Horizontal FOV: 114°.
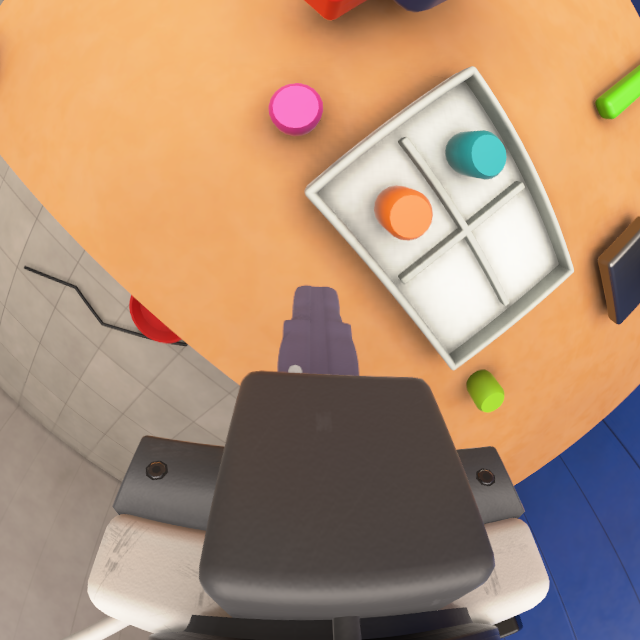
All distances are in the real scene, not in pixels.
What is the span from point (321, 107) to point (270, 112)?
0.041 m

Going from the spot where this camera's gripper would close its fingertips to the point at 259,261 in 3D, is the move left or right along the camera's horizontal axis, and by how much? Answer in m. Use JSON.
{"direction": "left", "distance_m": 0.060}

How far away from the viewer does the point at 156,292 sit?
0.331 metres

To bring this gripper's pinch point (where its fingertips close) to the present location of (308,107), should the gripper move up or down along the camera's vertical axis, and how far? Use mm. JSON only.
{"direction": "up", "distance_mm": 155}

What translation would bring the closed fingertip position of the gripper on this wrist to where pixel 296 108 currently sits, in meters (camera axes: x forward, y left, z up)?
(0.045, 0.016, 0.154)

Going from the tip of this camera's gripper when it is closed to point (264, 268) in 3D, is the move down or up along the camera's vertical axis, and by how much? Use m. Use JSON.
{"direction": "up", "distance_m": 0.043}

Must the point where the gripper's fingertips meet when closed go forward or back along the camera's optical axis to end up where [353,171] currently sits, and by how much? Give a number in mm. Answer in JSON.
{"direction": "forward", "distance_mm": 100}

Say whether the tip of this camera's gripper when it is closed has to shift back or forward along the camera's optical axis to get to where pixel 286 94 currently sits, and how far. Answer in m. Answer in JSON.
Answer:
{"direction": "forward", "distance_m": 0.039}

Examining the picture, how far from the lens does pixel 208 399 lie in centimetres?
144.4

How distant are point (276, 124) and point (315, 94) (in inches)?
1.56

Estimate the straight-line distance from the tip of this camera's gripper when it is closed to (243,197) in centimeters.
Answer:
17.8

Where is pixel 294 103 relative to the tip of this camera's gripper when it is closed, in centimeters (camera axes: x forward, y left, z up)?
(4.3, 1.7, 15.8)

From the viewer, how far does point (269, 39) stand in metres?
0.216

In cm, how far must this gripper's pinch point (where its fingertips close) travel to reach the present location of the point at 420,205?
13.6

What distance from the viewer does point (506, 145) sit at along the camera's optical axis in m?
0.252

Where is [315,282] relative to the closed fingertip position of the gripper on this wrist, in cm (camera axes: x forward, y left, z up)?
(17.0, 0.2, 2.9)

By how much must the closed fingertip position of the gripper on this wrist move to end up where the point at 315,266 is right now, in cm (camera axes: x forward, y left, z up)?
(16.1, 0.2, 4.5)

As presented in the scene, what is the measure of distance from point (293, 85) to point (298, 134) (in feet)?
0.150

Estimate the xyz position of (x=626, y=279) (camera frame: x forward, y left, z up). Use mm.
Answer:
(306, -431, 57)

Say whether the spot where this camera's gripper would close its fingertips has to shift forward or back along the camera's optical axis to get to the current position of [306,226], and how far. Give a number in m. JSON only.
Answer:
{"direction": "forward", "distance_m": 0.141}
